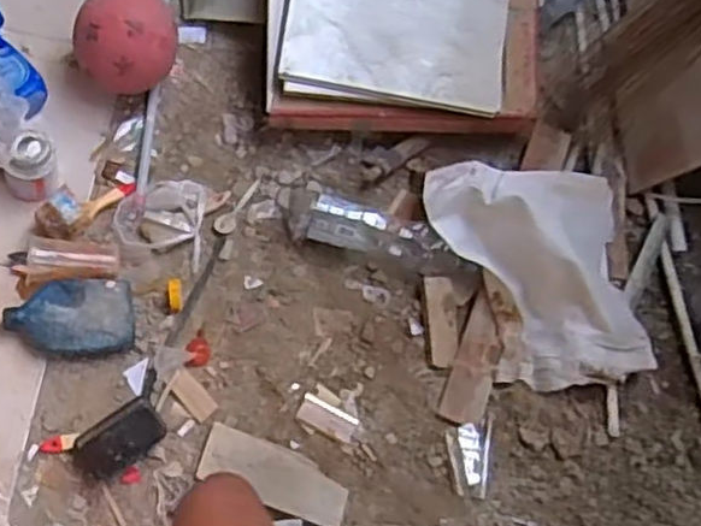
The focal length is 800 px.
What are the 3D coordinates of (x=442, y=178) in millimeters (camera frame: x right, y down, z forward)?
(145, -141, 1426)

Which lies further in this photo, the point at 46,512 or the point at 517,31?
the point at 517,31

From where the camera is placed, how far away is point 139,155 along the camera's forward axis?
140.7cm

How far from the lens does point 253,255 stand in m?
1.383

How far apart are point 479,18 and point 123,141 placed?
658 mm

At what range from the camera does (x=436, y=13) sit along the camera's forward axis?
1.458 meters

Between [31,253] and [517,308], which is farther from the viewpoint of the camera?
[517,308]

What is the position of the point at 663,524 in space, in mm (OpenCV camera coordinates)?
(474, 412, 1382)

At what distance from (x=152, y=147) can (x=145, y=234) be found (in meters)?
0.177

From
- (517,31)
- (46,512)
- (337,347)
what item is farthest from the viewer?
(517,31)

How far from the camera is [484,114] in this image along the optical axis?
4.801 feet

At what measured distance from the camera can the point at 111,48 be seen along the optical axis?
4.214 ft

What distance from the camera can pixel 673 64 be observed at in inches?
57.46

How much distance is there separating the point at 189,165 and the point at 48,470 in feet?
1.924

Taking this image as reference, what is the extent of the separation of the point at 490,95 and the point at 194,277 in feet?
1.936

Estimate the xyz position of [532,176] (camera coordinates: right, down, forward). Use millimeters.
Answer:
(287, -141, 1426)

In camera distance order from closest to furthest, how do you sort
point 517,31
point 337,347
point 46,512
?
1. point 46,512
2. point 337,347
3. point 517,31

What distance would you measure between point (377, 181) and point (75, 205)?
0.542 metres

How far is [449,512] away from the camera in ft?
4.237

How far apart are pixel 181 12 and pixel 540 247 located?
785mm

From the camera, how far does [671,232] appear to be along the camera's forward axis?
1557 millimetres

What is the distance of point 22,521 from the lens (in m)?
1.138

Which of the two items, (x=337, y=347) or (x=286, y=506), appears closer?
(x=286, y=506)
